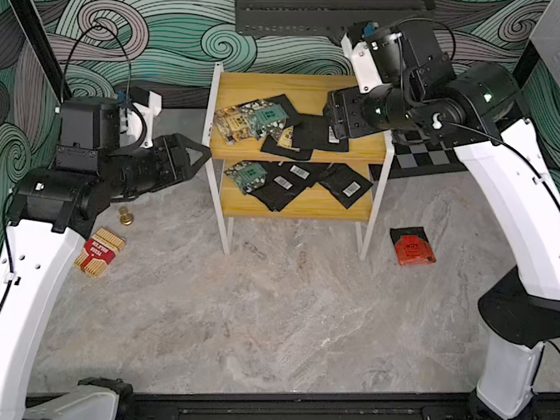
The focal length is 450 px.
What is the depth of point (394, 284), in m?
0.924
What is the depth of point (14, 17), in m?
1.014
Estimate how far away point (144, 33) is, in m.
1.108
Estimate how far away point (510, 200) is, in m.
0.447
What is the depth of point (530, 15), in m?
1.066
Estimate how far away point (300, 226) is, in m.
1.007
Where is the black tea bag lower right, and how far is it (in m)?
(346, 185), 0.875 m
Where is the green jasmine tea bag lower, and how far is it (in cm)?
(249, 175), 88.6 cm
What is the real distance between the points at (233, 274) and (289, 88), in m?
0.407
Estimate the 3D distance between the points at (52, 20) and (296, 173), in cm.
69.1
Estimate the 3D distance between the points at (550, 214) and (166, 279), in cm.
71.8
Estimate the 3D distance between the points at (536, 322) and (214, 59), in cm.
90.8
